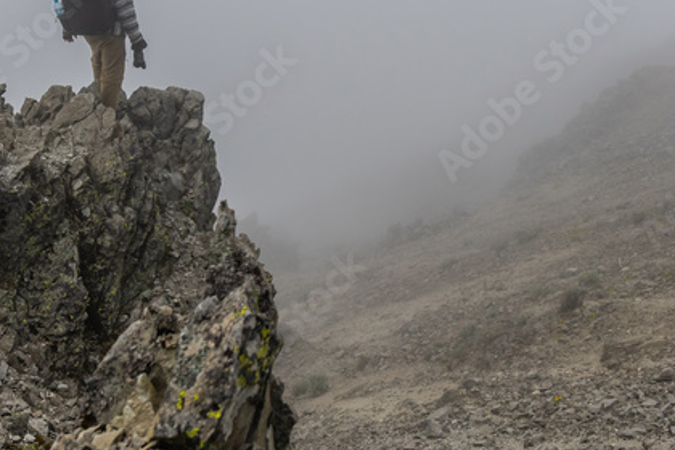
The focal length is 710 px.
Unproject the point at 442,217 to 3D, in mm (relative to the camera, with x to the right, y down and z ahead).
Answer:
(8270, -786, 55719)

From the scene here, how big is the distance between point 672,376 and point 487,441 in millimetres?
4404

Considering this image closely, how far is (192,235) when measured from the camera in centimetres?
1681

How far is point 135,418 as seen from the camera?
7.16 meters

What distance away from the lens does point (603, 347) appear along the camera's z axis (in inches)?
774

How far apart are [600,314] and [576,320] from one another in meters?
0.76

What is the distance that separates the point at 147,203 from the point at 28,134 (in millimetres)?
2930

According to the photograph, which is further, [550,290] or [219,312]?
[550,290]

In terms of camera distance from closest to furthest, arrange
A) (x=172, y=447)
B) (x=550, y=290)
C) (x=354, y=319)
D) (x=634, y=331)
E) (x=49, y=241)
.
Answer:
(x=172, y=447) → (x=49, y=241) → (x=634, y=331) → (x=550, y=290) → (x=354, y=319)

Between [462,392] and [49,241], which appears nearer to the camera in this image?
[49,241]

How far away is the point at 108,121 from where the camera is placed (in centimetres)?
1583

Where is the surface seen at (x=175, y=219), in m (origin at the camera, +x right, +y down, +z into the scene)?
(-3.78, -0.21, 16.86)

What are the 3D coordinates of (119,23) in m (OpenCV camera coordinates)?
(-4.48, -4.19, 14.27)

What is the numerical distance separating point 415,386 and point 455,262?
1740cm

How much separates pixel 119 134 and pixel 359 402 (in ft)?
36.4

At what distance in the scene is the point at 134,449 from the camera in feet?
21.6

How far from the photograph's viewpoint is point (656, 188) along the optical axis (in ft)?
128

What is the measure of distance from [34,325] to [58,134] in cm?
438

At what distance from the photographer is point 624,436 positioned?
13.5 metres

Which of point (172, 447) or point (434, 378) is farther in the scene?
point (434, 378)

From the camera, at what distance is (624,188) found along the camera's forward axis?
42.6 m

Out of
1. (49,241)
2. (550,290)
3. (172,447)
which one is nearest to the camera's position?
(172,447)

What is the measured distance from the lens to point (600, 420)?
14.7 meters
